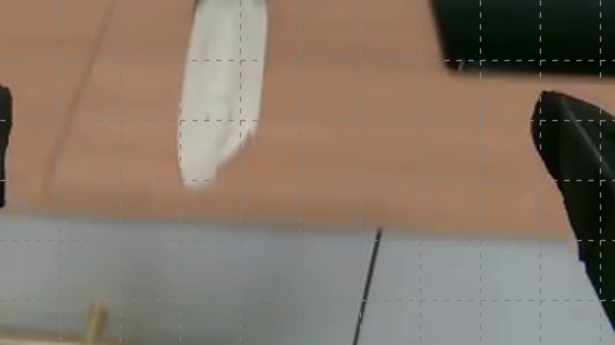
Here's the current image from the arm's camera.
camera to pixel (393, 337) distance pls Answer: 474 mm
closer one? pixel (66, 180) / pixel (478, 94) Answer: Pixel (66, 180)
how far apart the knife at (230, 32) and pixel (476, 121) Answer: 137 mm
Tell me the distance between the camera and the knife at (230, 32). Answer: 375 mm
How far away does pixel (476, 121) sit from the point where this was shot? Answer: 362 mm
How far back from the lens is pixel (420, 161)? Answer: 341 mm
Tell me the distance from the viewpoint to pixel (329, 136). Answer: 346 mm
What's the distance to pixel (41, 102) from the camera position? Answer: 346 mm
